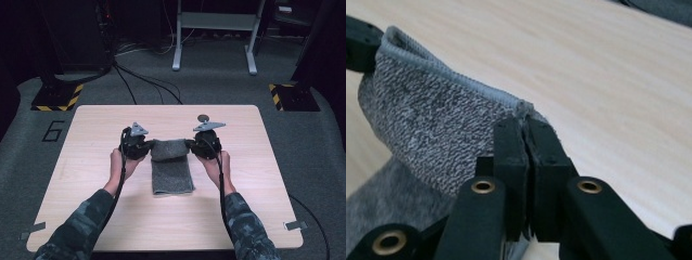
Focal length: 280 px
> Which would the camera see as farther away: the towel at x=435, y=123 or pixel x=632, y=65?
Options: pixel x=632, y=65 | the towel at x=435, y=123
pixel x=632, y=65
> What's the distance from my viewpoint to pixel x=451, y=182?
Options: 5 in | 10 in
5 in
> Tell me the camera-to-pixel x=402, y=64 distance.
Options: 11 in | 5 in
5 in
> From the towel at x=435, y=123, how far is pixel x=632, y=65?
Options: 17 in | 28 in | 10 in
10 in
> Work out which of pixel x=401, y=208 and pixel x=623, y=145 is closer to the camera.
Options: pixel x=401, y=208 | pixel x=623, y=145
pixel x=401, y=208
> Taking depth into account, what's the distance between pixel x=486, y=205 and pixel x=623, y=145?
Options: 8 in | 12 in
8 in
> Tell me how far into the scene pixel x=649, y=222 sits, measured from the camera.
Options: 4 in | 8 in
8 in
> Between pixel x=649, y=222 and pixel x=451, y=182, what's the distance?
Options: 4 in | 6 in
6 in
